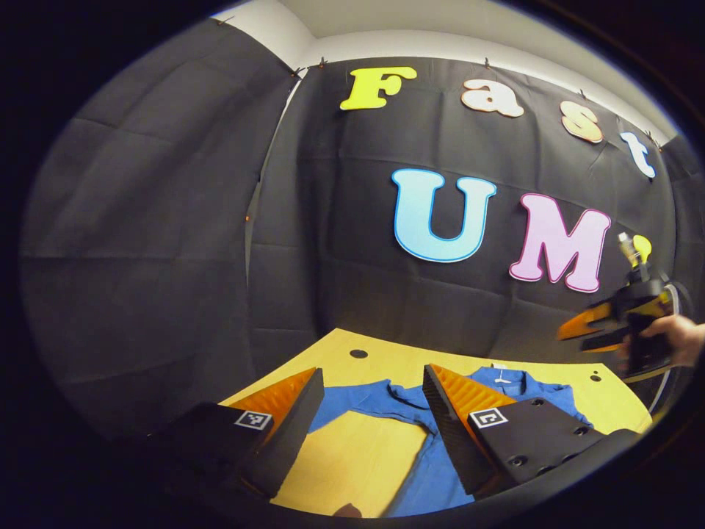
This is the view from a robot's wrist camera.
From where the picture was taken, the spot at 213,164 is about 0.627 metres away.
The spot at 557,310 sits 0.551 metres from the camera.
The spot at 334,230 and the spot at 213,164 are 0.520 metres apart.
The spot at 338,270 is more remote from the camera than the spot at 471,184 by 0.216 metres.
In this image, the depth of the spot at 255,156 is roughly 0.752 metres.
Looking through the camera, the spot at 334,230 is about 0.830 metres away.
